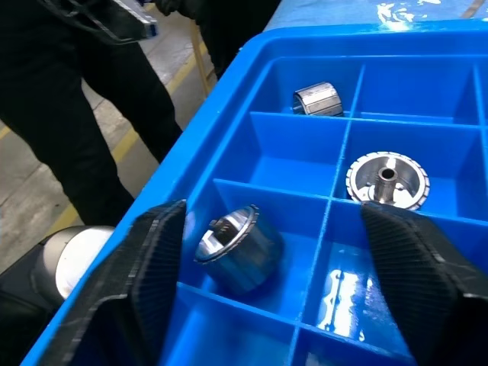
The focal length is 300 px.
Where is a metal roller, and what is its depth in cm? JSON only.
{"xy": [239, 251], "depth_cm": 12.1}
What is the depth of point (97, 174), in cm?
72.4
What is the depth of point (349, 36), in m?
0.160
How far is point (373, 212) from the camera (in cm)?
9.5
